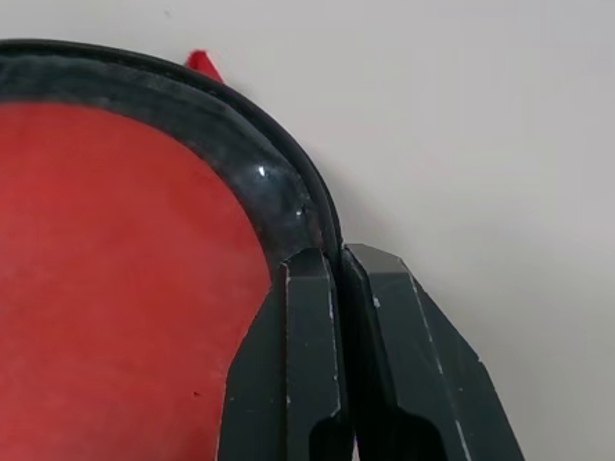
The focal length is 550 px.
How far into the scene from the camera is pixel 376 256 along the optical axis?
3.44 inches

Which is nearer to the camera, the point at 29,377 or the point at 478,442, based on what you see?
the point at 478,442

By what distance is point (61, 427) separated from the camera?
0.354ft

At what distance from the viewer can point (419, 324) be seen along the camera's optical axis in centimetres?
7.2

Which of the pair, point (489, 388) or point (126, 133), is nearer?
point (489, 388)

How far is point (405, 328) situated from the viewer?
0.233ft

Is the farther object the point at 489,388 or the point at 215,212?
the point at 215,212

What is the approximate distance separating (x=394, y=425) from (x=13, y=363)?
0.088 metres

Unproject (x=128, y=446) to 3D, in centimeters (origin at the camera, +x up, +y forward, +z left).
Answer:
(-4.2, 10.6, 3.5)

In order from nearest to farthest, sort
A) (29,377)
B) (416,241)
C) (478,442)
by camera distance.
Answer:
1. (478,442)
2. (29,377)
3. (416,241)

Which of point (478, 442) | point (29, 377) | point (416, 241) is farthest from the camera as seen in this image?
point (416, 241)

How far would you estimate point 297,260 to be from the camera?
86 mm

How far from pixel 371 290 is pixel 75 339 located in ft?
0.237

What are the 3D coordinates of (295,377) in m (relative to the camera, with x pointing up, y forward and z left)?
(-0.017, 0.064, 0.001)

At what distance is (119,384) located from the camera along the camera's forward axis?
111 millimetres

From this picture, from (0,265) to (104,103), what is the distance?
0.049 meters

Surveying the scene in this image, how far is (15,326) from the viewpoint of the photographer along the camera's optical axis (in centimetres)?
11.7

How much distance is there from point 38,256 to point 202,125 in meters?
0.051

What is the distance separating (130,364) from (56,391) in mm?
16

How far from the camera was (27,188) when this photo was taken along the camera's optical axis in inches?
5.19

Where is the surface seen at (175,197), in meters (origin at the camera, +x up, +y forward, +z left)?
(0.008, 0.129, 0.032)

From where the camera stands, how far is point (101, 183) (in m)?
0.132
